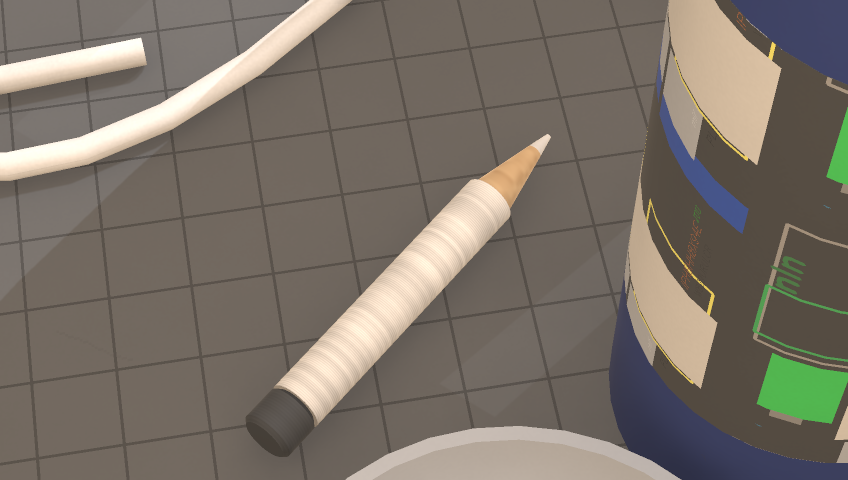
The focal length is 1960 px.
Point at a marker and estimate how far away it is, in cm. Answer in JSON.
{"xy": [388, 306], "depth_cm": 41.5}
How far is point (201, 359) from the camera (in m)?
0.422
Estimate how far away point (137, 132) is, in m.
0.448
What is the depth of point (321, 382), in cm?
40.6
